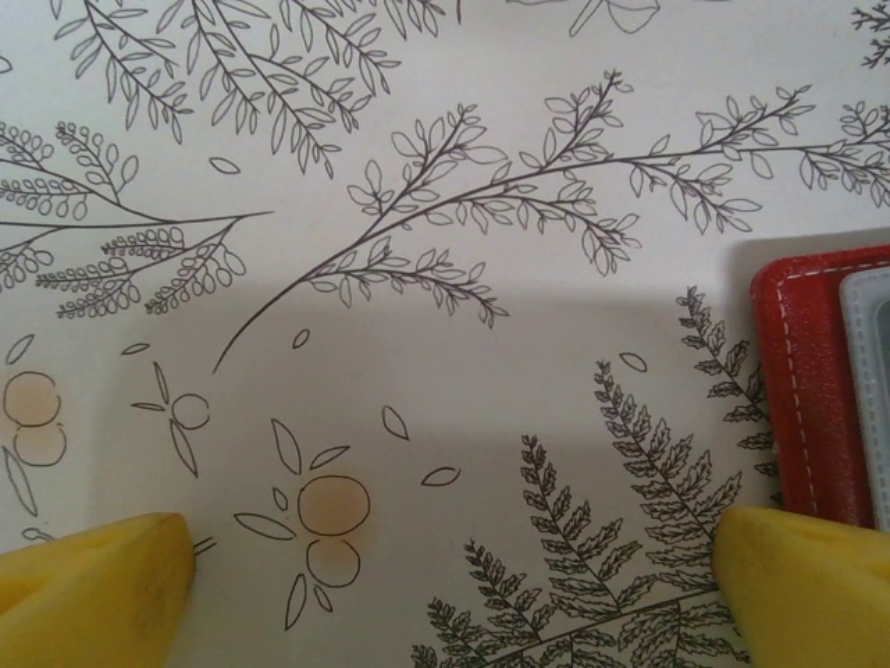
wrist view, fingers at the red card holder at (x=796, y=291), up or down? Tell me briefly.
Up.
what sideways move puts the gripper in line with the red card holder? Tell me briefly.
5.6 centimeters to the right, approximately.
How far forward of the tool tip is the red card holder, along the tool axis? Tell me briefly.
Something like 1.4 centimeters.
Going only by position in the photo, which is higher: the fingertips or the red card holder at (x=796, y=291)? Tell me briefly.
In the photo, the red card holder at (x=796, y=291) appears higher than the fingertips.
